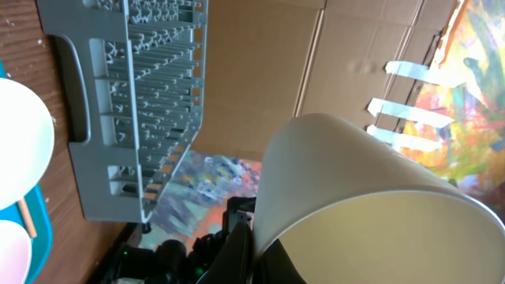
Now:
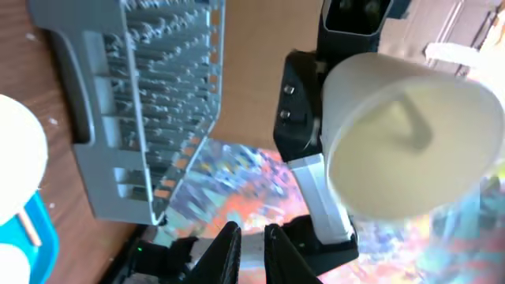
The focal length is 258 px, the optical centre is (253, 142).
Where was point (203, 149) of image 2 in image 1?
[185, 161]
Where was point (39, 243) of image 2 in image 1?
[34, 234]
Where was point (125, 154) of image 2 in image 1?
[119, 151]
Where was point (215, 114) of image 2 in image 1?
[198, 125]
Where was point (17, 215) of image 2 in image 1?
[18, 203]
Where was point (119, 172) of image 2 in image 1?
[112, 169]
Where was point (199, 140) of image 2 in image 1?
[183, 148]
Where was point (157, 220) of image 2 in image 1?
[146, 218]
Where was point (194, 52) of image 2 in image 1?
[180, 65]
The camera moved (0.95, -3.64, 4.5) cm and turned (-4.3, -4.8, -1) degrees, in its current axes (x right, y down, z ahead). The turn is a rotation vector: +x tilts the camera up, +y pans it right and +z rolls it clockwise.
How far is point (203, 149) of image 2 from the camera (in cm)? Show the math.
Match in image 1: (185, 161)
Lens distortion: small
With the camera's turn undone = (185, 161) rotated by (4.3, 4.8, 1) degrees = (208, 140)
Disparity in y = 140 - 149 = -9 px, too small to triangulate
Depth: about 106.6 cm
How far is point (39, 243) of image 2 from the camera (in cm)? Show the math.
Match in image 1: (34, 234)
Lens distortion: small
With the camera's turn undone = (34, 234) rotated by (4.3, 4.8, 1) degrees = (72, 204)
Disparity in y = 204 - 243 = -39 px
Pixels from centre = 204 - 142 = 62 px
Depth = (focal length * move down - pixels from centre * move ahead) / disparity = (258 * (-3.64) - 62 * 4.5) / (-39) = (-939.12 - 279) / (-39) = -1218.12 / (-39) = 31.2 cm
